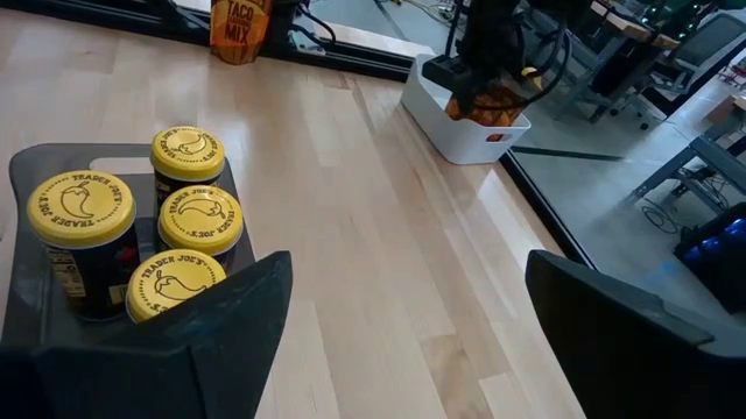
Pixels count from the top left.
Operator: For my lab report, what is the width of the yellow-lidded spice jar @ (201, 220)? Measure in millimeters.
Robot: 50 millimeters.
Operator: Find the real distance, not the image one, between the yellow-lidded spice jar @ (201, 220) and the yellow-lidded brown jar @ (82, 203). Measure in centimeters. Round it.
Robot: 6 centimeters.
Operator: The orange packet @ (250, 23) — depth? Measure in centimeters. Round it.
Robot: 53 centimeters.
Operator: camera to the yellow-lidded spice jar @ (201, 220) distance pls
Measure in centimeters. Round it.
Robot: 24 centimeters.
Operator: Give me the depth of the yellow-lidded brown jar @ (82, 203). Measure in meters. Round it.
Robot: 0.21 meters.
